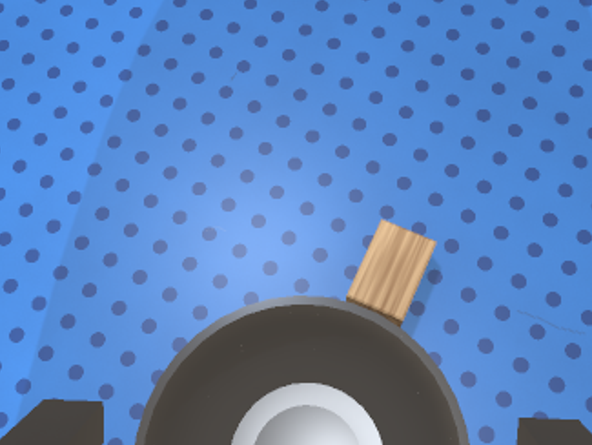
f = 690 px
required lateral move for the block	right
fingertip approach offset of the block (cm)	10
